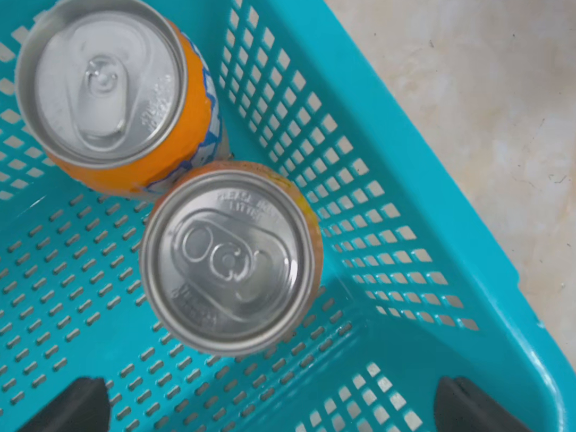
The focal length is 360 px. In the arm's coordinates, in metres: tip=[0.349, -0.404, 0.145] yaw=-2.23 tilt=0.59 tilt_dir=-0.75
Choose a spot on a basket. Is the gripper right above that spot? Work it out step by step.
Basket: pixel (391, 146)
Where the gripper would land: (250, 296)
Offset right in the picture ~ 0.047 m
Offset up in the picture ~ 0.065 m
Picture right, in the arm's axes = (cos(yaw), sin(yaw)) = (cos(-2.23), sin(-2.23)) = (-0.612, -0.790)
Picture up, in the arm's axes = (-sin(yaw), cos(yaw)) = (0.790, -0.612)
Move = offset right * picture right + offset up * picture up = 0.047 * (-0.612, -0.790) + 0.065 * (0.790, -0.612) = (0.023, -0.077) m
New position = tip + move = (0.349, -0.404) + (0.023, -0.077) = (0.372, -0.481) m
Distance to move = sqrt(0.023**2 + (-0.077)**2) = 0.080 m
Lined up (within 0.02 m)? 0.080 >= 0.02, so no
